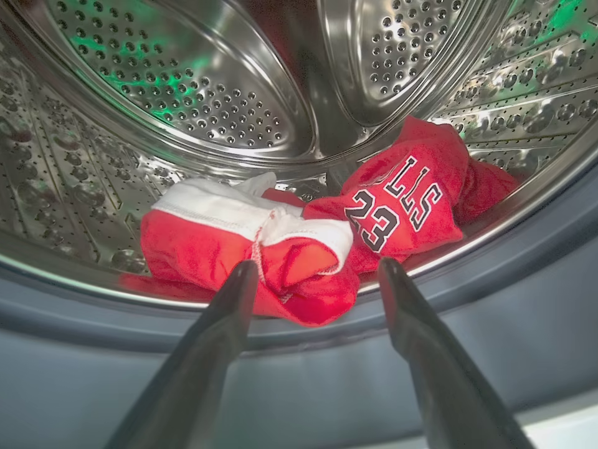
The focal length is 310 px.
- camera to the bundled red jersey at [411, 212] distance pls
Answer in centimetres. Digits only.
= 16
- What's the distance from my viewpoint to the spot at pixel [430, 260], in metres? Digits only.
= 0.15
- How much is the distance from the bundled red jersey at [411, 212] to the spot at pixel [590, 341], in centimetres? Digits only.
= 9
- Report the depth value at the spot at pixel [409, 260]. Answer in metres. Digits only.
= 0.16
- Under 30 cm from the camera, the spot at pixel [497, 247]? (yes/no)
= yes
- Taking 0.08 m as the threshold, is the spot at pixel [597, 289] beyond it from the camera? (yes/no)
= yes
